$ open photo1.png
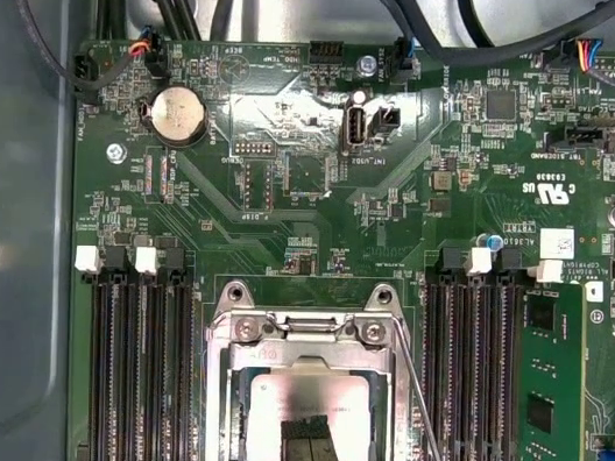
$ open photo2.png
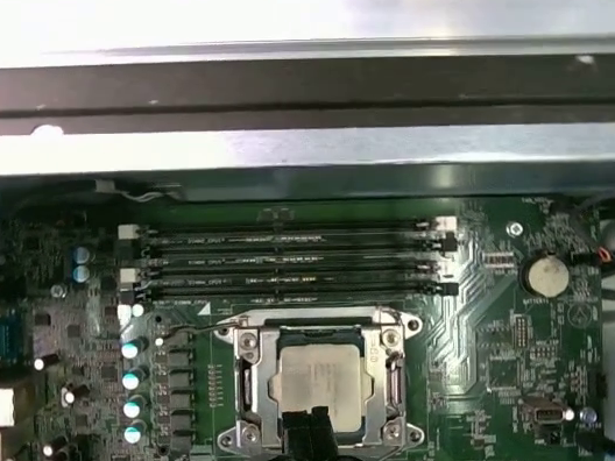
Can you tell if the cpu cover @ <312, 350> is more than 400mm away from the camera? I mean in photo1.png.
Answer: No.
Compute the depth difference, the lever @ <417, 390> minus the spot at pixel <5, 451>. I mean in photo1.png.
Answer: 32mm.
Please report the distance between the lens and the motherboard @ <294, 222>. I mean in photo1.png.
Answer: 175mm.
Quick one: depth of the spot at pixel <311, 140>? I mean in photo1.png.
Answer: 177mm.
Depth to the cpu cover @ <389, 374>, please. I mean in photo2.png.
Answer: 224mm.
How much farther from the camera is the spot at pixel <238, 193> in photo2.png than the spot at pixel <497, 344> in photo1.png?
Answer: 51mm.
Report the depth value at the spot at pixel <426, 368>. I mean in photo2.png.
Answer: 231mm.
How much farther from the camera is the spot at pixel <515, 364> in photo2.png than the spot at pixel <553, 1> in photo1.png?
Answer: 33mm.
